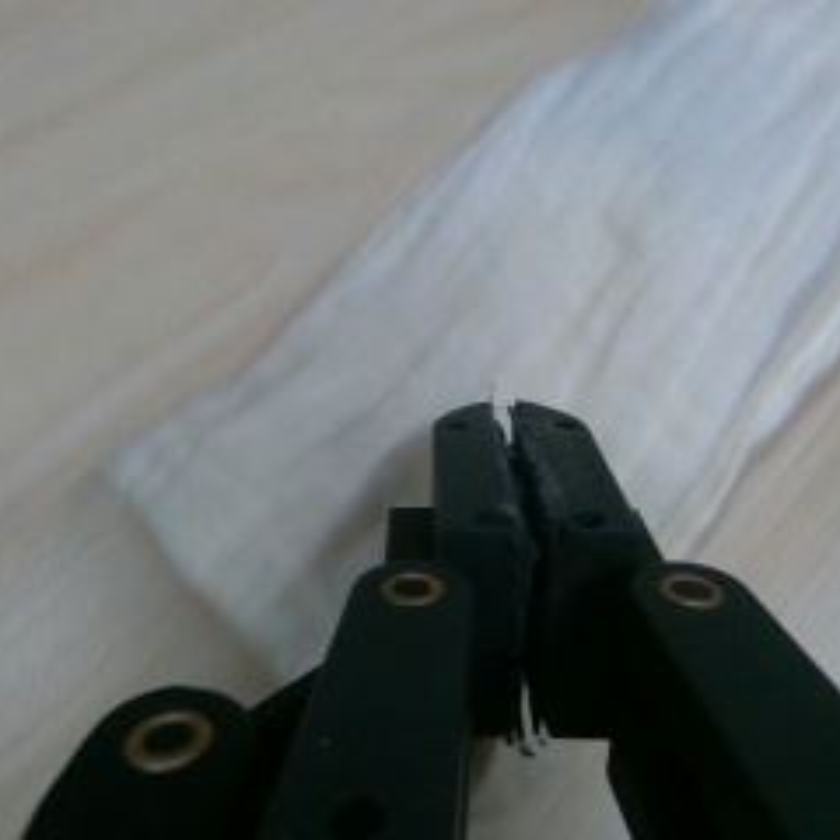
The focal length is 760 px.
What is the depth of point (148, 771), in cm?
5.4
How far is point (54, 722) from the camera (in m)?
0.106
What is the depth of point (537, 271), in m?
0.146
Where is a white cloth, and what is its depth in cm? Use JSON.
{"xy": [680, 222], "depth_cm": 15.5}
